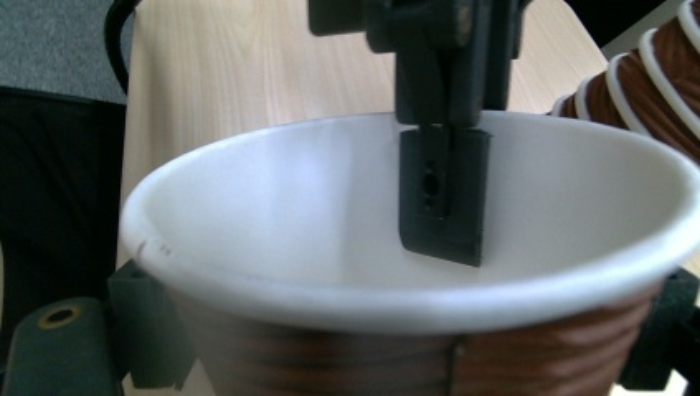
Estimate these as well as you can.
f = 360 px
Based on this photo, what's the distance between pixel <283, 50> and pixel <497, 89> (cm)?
Roughly 20.2 cm.
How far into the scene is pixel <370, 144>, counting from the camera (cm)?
Roughly 14.5 cm.
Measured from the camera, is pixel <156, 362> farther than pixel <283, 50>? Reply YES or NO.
NO.
